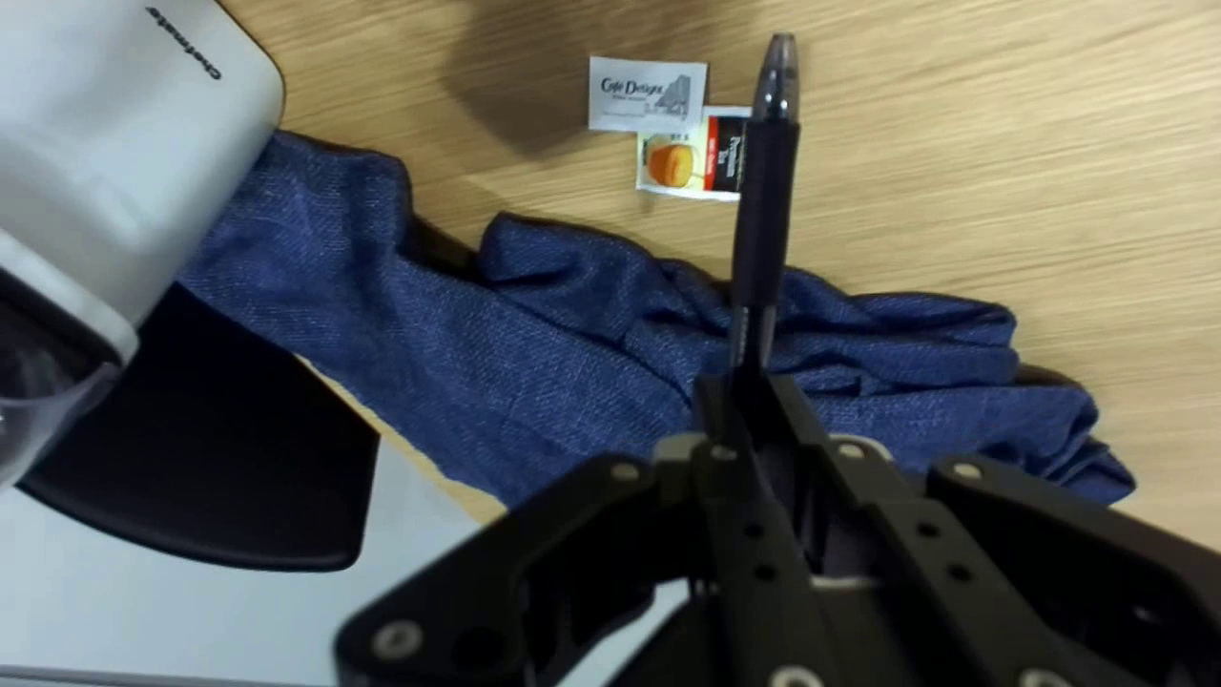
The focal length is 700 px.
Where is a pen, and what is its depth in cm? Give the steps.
Position in the image: (774, 130)
Edges: (739, 211), (788, 216)
Size in pixels = √((788 − 739)² + (216 − 211)²) = 49 px
Actual size ≈ 1.0 cm
Depth = focal length × actual size ÷ size in pixels = 700 × 1.0 ÷ 49 = 14.3 cm
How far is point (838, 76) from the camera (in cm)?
32.9
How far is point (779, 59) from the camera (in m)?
0.137
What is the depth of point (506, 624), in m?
0.087
